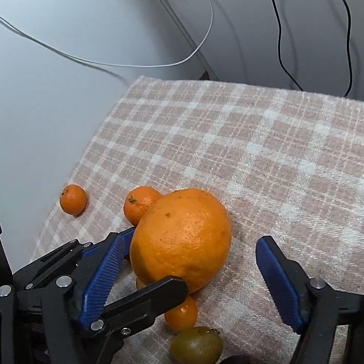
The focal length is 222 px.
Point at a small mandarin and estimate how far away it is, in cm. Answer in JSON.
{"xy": [140, 203], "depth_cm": 18.0}
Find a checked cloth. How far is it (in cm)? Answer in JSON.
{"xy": [328, 154], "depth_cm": 14.4}
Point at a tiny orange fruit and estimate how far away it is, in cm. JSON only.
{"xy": [182, 314], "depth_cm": 12.8}
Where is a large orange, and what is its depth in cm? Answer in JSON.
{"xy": [182, 237], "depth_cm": 11.3}
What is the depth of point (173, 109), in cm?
26.0
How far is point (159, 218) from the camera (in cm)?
12.2
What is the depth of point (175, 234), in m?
0.114
